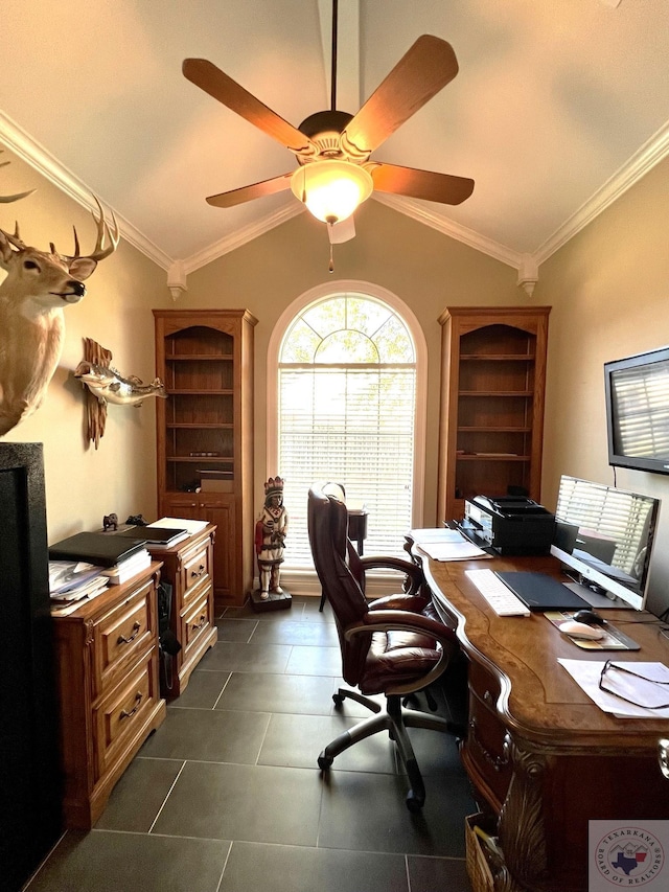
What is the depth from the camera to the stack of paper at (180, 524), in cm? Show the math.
Edges: (149, 524), (204, 529)
True size across the line of sight ≈ 35.9 cm
Size in pixels = √((204 - 149)² + (529 - 524)²) = 55 px
Focal length ≈ 400 px
Depth = focal length × true size / size in pixels = 400 × 35.9 / 55 = 261.1 cm
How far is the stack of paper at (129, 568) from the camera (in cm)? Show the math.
Edges: (108, 580), (150, 556)
True size across the line of sight ≈ 22.4 cm
Size in pixels = √((150 - 108)² + (580 - 556)²) = 48 px
Depth = focal length × true size / size in pixels = 400 × 22.4 / 48 = 186.7 cm
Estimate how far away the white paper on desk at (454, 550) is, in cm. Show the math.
Edges: (416, 545), (492, 555)
True size across the line of sight ≈ 40.8 cm
Size in pixels = √((492 - 416)² + (555 - 545)²) = 77 px
Depth = focal length × true size / size in pixels = 400 × 40.8 / 77 = 211.9 cm
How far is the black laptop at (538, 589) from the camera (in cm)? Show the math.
Edges: (496, 573), (590, 608)
True size across the line of sight ≈ 41.2 cm
Size in pixels = √((590 - 496)² + (608 - 573)²) = 100 px
Depth = focal length × true size / size in pixels = 400 × 41.2 / 100 = 164.8 cm
